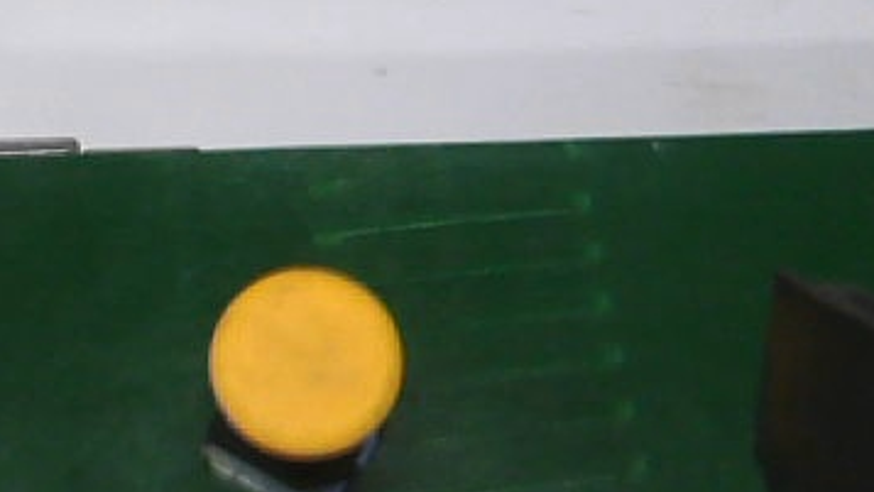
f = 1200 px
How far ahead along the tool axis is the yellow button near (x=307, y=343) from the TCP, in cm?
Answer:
12.7 centimetres.
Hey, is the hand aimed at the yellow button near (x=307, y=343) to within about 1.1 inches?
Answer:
No.
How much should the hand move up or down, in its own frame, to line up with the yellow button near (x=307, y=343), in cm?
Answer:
6.9 centimetres down.
